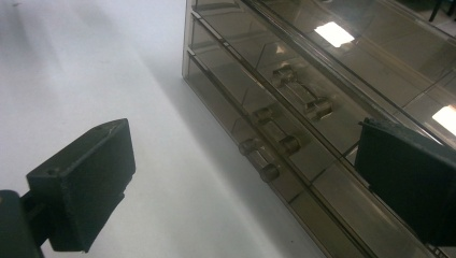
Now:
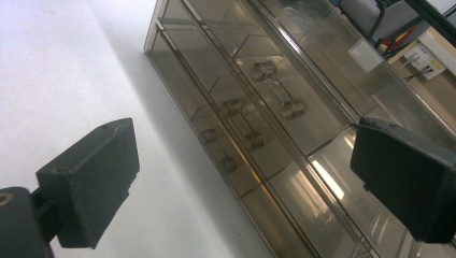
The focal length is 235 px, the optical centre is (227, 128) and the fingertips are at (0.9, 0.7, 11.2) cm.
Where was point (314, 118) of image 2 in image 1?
[347, 114]
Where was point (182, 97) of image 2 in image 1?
[220, 112]
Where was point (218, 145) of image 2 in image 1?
[259, 153]
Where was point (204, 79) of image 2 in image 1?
[235, 92]
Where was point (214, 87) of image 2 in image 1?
[245, 99]
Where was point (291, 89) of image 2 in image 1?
[316, 89]
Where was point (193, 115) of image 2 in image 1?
[232, 128]
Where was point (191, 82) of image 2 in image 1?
[225, 97]
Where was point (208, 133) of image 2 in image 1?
[245, 144]
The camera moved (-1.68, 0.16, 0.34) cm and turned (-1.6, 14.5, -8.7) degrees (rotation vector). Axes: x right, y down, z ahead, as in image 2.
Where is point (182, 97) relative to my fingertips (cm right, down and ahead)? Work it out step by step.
Match in image 1: (220, 112)
Lens distortion: small
Without the rotation = (220, 112) rotated by (1.6, -14.5, 8.7) degrees = (162, 99)
Disparity in x = 162 - 182 = -20 px
Pixels from centre = 162 - 227 = -65 px
Depth = (focal length * move right - pixels from centre * move ahead) / disparity = (235 * (-1.68) - (-65) * 0.34) / (-20) = (-394.8 - (-22.1)) / (-20) = -372.7 / (-20) = 18.6 cm
Right of the camera = (x - centre x) * depth / focal length = (182 - 227) * 18.6 / 235 = -3.6 cm
Down from the camera = (y - centre y) * depth / focal length = (97 - 128) * 18.6 / 235 = -2.5 cm
Offset = (right, down, depth) - fingertips = (-3.6, -2.5, 18.6) - (0.9, 0.7, 11.2) = (-4.5, -3.2, 7.4) cm
Between the fingers? no
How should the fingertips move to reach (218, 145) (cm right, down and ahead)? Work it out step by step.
Match in image 1: (259, 153)
Lens distortion: small
Without the rotation = (259, 153) rotated by (1.6, -14.5, 8.7) degrees = (196, 146)
Disparity in x = 196 - 218 = -22 px
Pixels from centre = 196 - 227 = -31 px
Depth = (focal length * move right - pixels from centre * move ahead) / disparity = (235 * (-1.68) - (-31) * 0.34) / (-22) = (-394.8 - (-10.54)) / (-22) = -384.26 / (-22) = 17.5 cm
Right of the camera = (x - centre x) * depth / focal length = (218 - 227) * 17.5 / 235 = -0.7 cm
Down from the camera = (y - centre y) * depth / focal length = (145 - 128) * 17.5 / 235 = 1.3 cm
Offset = (right, down, depth) - fingertips = (-0.7, 1.3, 17.5) - (0.9, 0.7, 11.2) = (-1.6, 0.6, 6.3) cm
Between the fingers? no
